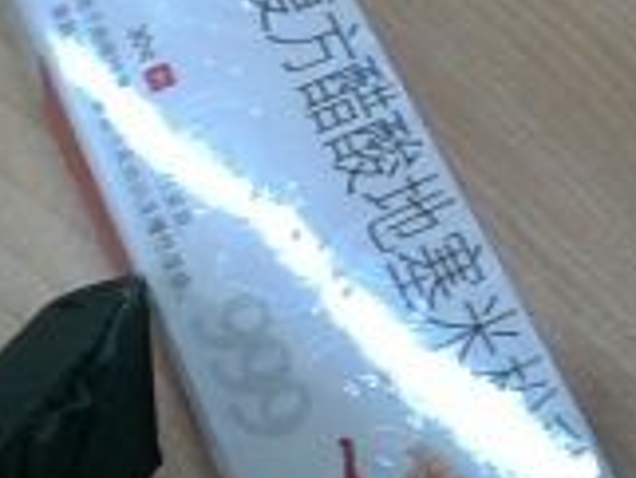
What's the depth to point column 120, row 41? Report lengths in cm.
11
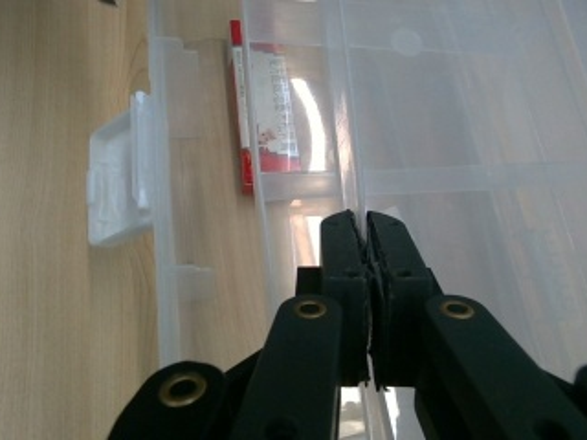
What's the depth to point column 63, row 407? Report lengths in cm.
24
